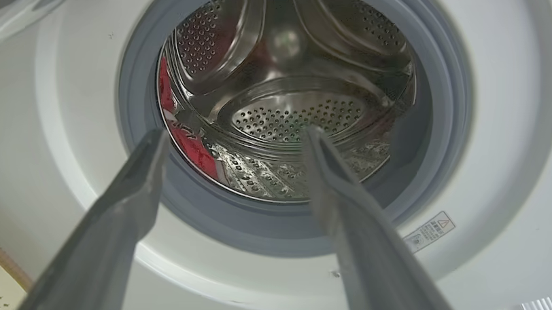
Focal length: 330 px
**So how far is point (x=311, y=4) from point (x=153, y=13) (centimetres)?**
Approx. 40.0 cm.

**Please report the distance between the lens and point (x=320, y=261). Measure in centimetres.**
Approx. 43.3 cm.

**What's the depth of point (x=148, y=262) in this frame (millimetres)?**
Approx. 434 mm.

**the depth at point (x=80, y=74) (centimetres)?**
Approx. 32.5 cm.

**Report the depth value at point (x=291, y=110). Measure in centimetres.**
Approx. 74.8 cm.

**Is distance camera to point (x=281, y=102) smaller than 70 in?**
Yes.

